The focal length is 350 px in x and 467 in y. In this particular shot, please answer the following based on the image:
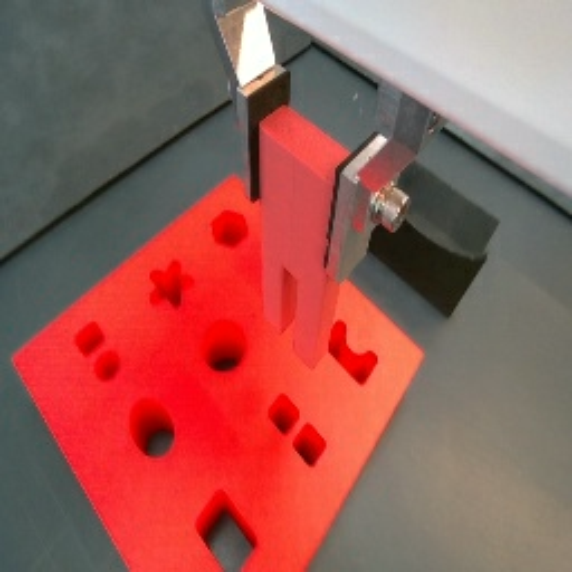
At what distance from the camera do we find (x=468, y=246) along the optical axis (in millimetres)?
399

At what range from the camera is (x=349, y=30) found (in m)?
0.08

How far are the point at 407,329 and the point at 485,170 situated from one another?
0.835ft

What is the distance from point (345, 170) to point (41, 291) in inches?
13.67

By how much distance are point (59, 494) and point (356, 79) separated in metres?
0.56

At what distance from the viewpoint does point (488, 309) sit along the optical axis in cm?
37.4

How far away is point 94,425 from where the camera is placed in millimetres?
240

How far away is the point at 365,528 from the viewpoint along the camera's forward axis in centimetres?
26.9

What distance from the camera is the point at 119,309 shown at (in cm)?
28.2

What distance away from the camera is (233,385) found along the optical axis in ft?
0.86

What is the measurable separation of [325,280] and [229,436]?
0.14 metres

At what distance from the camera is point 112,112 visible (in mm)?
406

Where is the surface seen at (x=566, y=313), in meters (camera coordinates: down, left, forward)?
(0.021, -0.314, 0.379)

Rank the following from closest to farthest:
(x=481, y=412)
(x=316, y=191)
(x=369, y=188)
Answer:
(x=369, y=188) → (x=316, y=191) → (x=481, y=412)

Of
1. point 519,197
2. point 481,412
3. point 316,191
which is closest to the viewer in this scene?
point 316,191

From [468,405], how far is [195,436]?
24.6cm

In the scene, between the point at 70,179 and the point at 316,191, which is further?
the point at 70,179

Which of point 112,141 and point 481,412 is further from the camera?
point 112,141

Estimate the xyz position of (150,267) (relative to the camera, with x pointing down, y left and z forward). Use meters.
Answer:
(-0.014, 0.112, 0.303)

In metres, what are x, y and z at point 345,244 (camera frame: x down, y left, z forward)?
(-0.011, -0.023, 0.122)

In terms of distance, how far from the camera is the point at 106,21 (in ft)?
1.30

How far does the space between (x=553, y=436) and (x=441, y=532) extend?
136mm

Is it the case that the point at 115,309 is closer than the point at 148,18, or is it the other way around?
the point at 115,309
